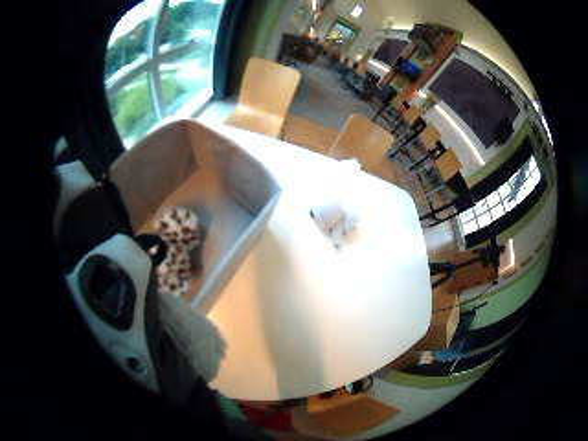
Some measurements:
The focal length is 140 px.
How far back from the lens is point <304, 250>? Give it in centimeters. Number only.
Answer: 34.5
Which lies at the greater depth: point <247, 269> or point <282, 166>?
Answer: point <282, 166>
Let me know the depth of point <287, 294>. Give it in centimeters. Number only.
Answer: 28.6
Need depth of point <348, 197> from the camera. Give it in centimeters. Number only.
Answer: 47.5
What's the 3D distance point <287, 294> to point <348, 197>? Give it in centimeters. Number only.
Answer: 36.6
